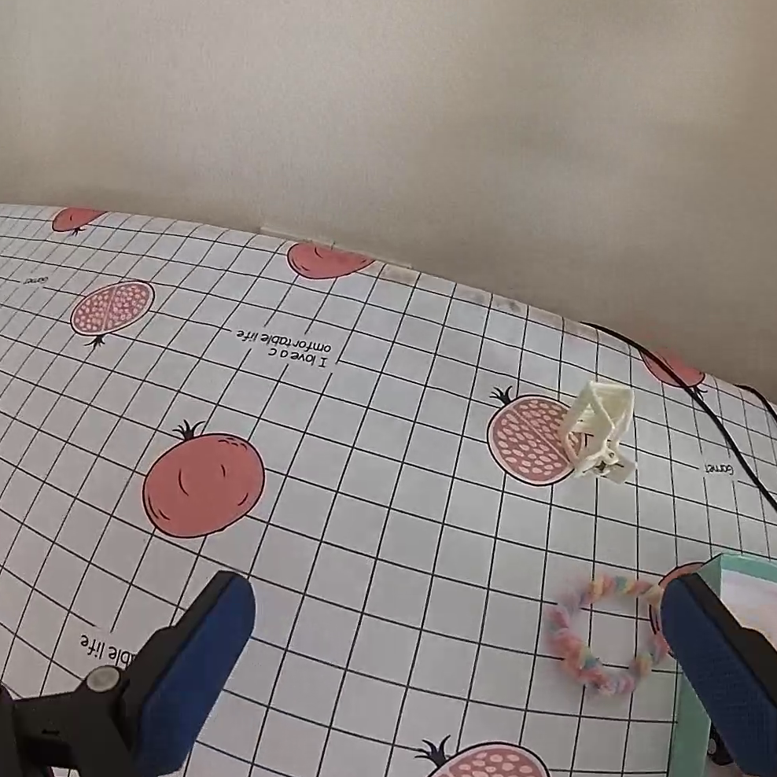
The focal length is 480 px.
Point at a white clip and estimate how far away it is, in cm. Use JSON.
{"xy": [590, 432], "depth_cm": 27.2}
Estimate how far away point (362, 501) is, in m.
0.249
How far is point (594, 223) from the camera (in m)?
0.377
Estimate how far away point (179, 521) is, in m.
0.218
